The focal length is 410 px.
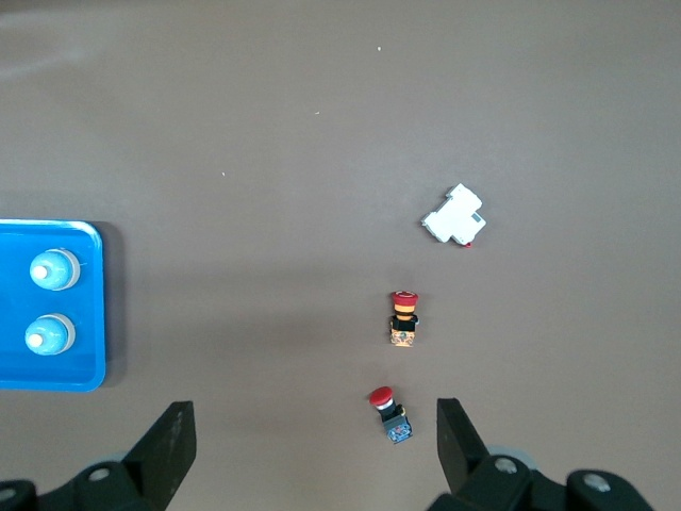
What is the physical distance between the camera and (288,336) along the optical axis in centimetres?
63.8

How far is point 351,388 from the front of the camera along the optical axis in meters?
0.640

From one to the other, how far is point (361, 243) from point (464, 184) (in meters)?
0.175

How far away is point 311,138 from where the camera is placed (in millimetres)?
610

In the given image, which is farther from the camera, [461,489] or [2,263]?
[2,263]

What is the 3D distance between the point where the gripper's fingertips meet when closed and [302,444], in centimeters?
54.6

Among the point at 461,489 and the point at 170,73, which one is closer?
the point at 461,489

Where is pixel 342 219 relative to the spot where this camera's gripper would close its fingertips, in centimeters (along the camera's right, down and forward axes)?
(1.0, -11.6, 45.5)

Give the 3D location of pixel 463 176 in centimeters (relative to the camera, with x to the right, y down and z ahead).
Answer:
(17.7, -11.9, 60.4)

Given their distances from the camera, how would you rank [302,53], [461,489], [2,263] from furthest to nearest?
[2,263] > [302,53] > [461,489]

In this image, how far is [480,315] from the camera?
2.037 feet

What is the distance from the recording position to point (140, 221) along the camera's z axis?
0.633 meters

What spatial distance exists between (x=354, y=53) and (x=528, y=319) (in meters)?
0.471

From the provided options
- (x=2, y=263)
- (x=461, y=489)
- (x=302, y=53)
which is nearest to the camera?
(x=461, y=489)

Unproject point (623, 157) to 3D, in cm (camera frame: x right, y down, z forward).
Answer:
(40.5, -14.5, 59.0)

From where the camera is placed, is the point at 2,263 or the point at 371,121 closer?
the point at 371,121

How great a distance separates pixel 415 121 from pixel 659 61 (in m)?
0.350

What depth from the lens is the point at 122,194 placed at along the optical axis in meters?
0.631

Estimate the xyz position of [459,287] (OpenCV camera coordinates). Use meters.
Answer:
(0.175, 0.046, 0.619)

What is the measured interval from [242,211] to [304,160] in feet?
0.401

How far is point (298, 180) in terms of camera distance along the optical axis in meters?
0.616

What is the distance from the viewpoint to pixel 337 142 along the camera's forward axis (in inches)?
23.96

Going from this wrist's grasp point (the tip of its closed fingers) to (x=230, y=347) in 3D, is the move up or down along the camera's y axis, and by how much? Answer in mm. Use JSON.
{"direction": "down", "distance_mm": 82}

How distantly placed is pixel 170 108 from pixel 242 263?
0.842 ft

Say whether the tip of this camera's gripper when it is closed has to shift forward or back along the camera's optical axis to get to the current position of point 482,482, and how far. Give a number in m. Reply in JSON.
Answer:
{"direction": "back", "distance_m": 0.066}

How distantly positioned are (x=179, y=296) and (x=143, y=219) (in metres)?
0.131

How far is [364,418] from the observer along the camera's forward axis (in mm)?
644
